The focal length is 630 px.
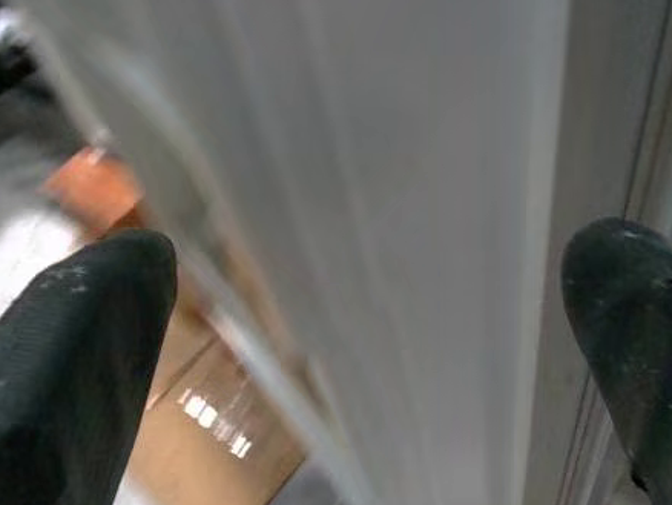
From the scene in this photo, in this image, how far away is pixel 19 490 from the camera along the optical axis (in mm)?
58

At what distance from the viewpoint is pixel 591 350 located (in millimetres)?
92

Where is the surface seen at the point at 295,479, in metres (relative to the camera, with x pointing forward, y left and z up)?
(0.818, 0.053, -0.294)

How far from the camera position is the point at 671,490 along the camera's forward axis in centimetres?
7.3

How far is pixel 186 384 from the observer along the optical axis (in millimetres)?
931

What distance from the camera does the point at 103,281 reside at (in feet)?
0.25

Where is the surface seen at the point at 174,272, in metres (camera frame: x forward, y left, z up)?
(0.106, 0.028, -0.003)

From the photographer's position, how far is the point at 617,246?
8.8 centimetres

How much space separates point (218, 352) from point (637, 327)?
0.91 meters

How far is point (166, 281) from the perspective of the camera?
3.88 inches

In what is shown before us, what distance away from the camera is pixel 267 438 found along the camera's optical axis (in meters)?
0.85

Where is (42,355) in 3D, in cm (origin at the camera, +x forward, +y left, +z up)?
(6.2, 2.9, -1.0)

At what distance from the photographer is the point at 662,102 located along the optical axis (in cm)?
14.4
